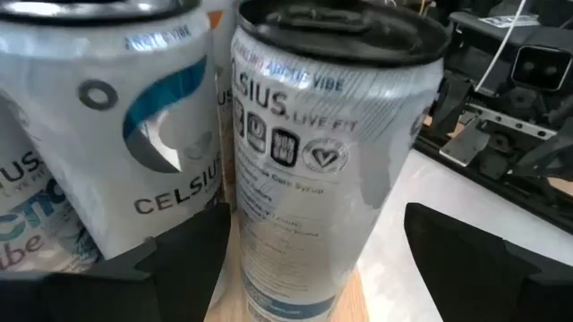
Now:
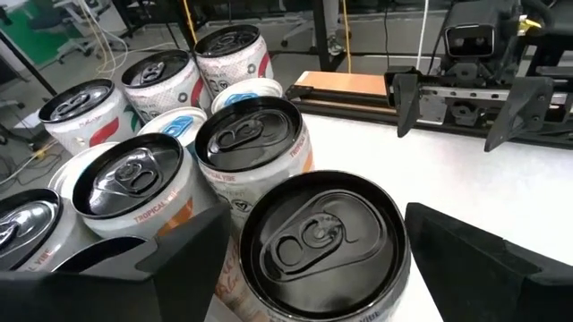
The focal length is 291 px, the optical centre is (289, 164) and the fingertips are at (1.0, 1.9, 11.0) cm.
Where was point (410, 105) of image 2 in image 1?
[451, 110]
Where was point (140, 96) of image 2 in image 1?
out of view
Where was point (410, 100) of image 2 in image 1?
[453, 106]
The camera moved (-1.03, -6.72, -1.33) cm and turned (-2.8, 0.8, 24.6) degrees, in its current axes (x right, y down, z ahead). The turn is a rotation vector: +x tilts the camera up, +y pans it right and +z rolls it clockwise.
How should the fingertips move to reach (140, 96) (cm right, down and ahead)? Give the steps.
Match in image 1: out of view, so can't triangulate
Depth by eye ≈ 21.0 cm
Right of the camera ≈ -10.9 cm
Down from the camera ≈ -5.0 cm
From the fingertips = (right, down, depth) − fingertips = (-10.9, -5.0, 21.0) − (1.0, 1.9, 11.0) = (-11.9, -6.9, 10.0) cm
If I closed now, would that point be between the fingertips? no
